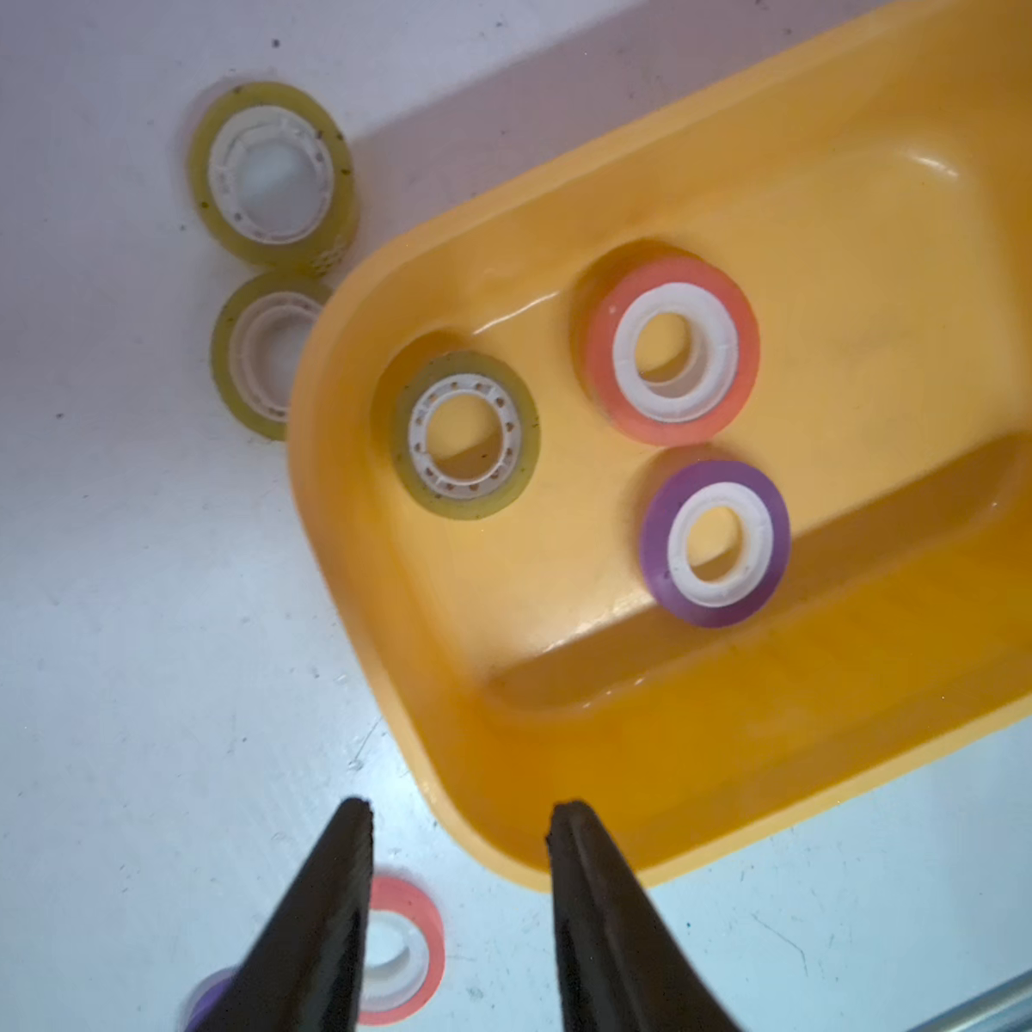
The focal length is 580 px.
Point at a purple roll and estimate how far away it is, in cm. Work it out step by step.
Position in the image: (659, 553)
Edges: (715, 460), (715, 628)
Apparent span = 628 - 460 = 168 px
Physical span ≈ 5.5 cm
Distance = focal length * physical span / apparent span = 580 * 5.5 / 168 = 19.0 cm
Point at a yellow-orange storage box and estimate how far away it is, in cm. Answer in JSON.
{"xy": [615, 758], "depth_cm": 19.1}
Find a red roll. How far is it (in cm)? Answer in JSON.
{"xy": [601, 383], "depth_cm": 18.1}
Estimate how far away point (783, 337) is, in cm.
19.7
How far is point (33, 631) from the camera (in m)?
0.198
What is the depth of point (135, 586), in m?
0.198
